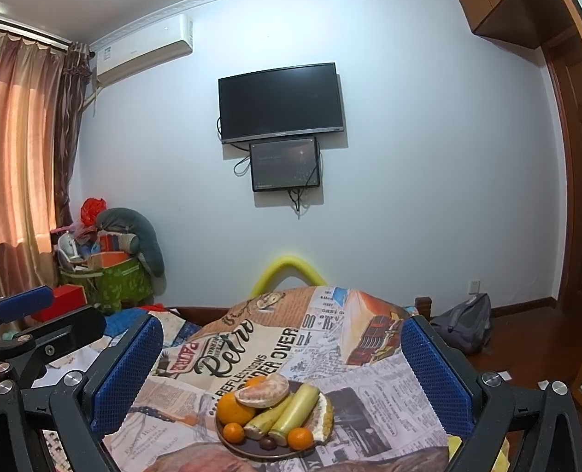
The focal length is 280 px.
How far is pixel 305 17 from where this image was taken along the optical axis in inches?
58.60

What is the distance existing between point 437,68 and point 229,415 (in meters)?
2.025

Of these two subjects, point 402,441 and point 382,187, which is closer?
point 402,441

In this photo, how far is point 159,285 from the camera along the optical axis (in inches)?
74.90

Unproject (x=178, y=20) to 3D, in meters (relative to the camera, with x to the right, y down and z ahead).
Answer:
(-0.765, -1.509, 1.445)

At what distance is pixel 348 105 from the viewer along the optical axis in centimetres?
156.5

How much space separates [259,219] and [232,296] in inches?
21.74

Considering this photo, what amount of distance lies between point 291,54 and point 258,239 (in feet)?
3.969

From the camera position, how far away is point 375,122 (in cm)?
156.1

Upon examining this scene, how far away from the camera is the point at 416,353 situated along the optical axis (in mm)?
100

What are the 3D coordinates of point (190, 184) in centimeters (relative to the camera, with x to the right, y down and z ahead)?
(-65.2, -34.0, 176.0)

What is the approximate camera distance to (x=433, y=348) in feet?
0.295

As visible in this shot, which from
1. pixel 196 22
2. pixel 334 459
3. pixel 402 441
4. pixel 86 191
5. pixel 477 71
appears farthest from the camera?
pixel 86 191

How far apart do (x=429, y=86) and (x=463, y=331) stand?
1468 mm

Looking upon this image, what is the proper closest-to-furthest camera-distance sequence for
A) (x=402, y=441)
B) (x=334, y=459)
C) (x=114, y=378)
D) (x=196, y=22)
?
(x=114, y=378)
(x=334, y=459)
(x=402, y=441)
(x=196, y=22)

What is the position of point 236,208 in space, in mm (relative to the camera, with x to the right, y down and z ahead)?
(-340, -171, 1748)

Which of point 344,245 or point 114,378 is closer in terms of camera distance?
point 114,378

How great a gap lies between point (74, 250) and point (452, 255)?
2.560m

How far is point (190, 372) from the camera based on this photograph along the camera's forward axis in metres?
0.539

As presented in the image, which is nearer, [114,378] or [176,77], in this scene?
[114,378]

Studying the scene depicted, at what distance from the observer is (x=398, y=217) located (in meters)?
1.636

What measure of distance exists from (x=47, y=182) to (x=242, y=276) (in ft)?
5.344

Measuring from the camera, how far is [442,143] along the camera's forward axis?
152.4 centimetres
